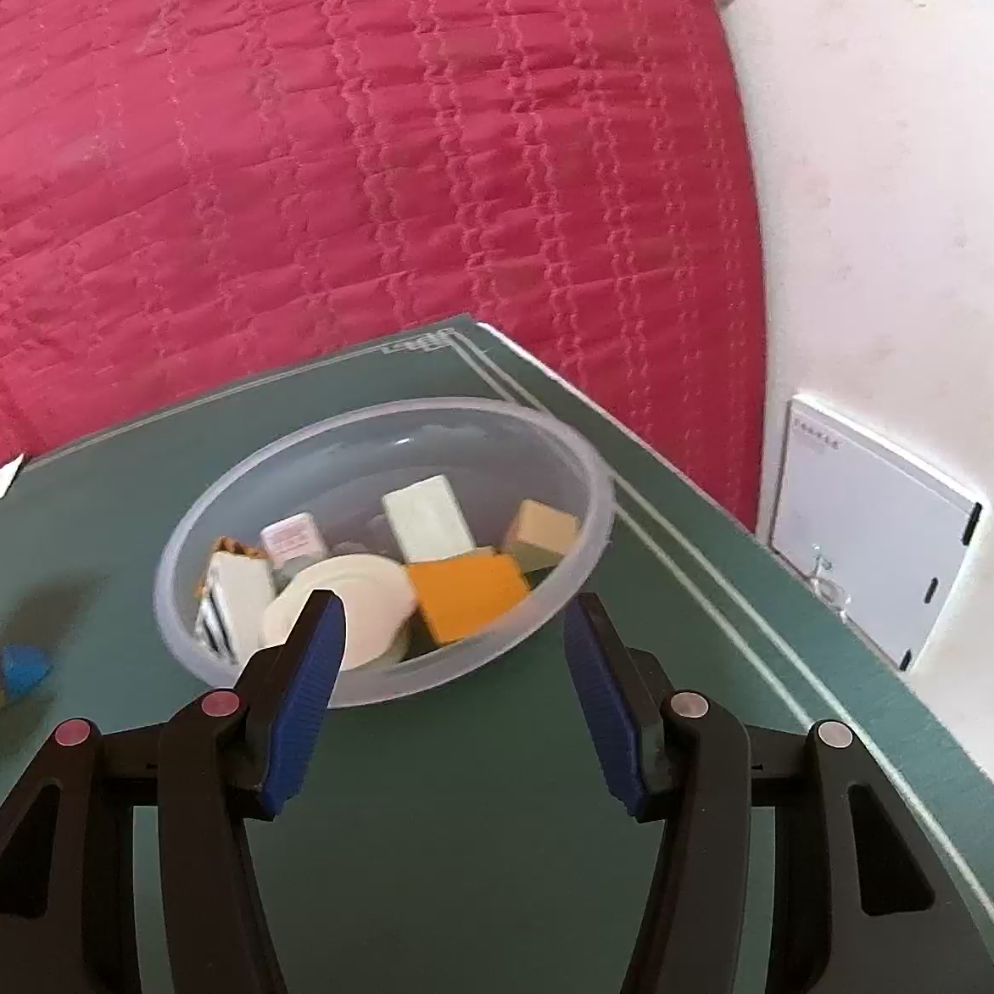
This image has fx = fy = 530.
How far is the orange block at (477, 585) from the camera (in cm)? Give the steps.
True size ~ 3.9 cm
Edge pixels: (420, 606), (520, 571)
Size in pixels = sqrt((520 - 420)**2 + (606 - 571)**2) = 106 px
Depth = focal length * true size / size in pixels = 530 * 3.9 / 106 = 19.5 cm
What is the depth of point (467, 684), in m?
0.19
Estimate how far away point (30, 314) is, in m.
0.49
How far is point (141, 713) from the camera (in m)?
0.19
